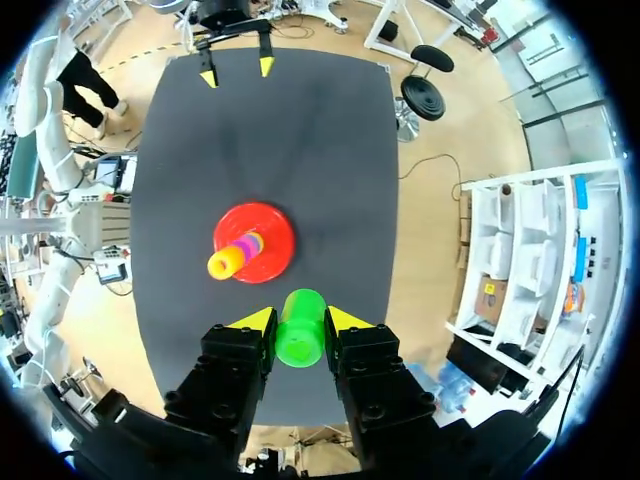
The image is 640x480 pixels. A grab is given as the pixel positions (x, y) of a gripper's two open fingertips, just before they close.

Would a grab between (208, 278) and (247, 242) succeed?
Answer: Yes

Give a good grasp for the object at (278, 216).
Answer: [[208, 252], [236, 281]]

